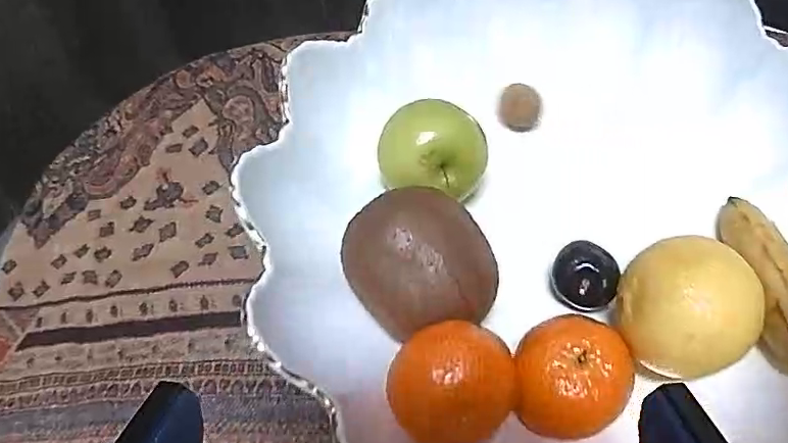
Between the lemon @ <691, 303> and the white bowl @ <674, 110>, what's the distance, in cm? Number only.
12.9
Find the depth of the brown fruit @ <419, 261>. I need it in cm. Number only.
22.5
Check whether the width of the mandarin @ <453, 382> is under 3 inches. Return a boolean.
true
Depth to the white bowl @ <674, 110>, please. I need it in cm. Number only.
29.7
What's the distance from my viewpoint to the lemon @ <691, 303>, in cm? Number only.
20.6
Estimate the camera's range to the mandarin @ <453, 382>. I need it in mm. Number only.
200
